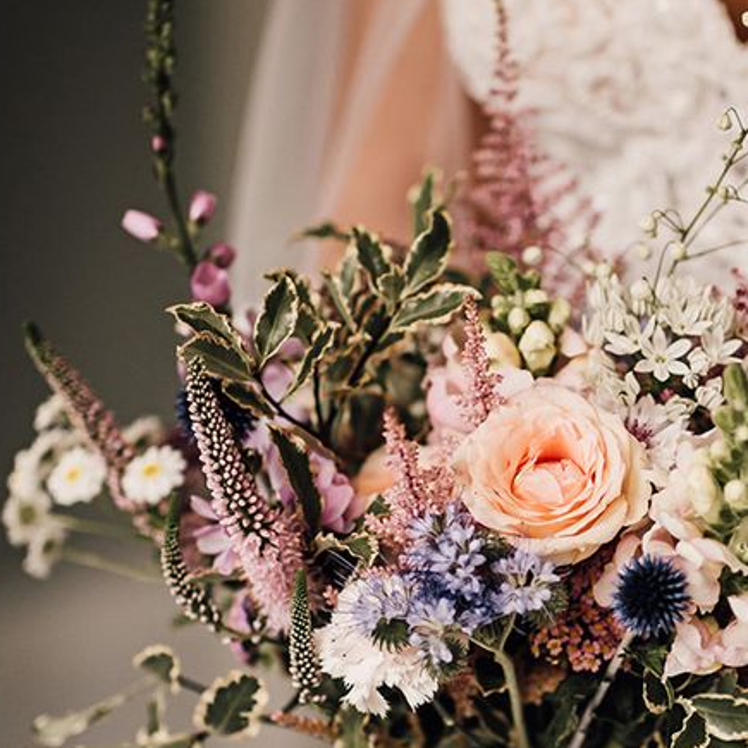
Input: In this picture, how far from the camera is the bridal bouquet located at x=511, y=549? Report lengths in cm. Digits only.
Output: 64.3
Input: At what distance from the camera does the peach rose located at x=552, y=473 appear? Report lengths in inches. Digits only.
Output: 25.2
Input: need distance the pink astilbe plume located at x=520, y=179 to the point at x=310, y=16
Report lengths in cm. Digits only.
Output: 29.9
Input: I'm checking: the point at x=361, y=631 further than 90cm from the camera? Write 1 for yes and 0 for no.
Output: 0
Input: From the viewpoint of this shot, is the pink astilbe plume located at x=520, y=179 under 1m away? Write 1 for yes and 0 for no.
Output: 1
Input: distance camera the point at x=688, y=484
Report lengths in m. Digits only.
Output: 0.635
